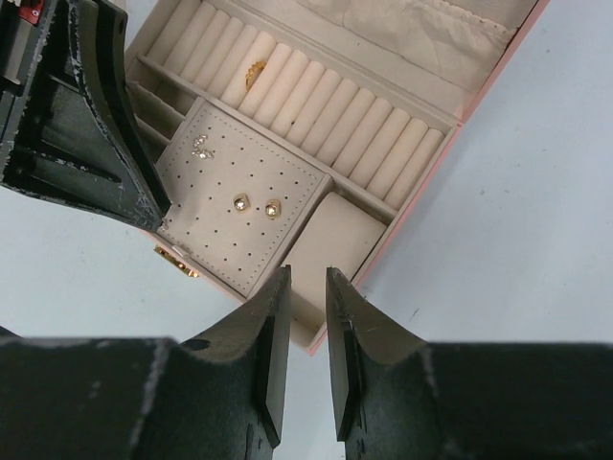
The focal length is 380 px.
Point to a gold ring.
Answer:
(256, 70)

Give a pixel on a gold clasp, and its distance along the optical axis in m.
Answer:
[174,261], 0.255 m

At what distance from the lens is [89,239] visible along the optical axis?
0.352 meters

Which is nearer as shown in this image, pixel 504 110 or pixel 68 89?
pixel 68 89

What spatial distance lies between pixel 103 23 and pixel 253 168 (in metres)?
0.113

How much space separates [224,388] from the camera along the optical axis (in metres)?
0.048

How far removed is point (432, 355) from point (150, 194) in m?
0.212

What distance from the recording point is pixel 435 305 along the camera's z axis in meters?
0.294

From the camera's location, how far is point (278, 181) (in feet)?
0.811

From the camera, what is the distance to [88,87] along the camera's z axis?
0.178 meters

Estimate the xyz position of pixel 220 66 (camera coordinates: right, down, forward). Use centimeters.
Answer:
(-6.5, -11.9, 26.7)

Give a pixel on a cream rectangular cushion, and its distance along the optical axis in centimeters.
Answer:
(330, 241), 23.3 centimeters

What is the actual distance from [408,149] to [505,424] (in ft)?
0.746

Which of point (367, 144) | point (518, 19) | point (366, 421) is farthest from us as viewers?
point (367, 144)

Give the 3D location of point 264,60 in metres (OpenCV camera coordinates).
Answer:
(-0.033, -0.122, 0.263)

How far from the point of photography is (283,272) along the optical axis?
0.448 ft

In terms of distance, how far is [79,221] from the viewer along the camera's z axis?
35.5cm

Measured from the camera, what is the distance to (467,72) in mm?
211

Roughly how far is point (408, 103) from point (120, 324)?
0.306m

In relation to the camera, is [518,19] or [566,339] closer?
[518,19]
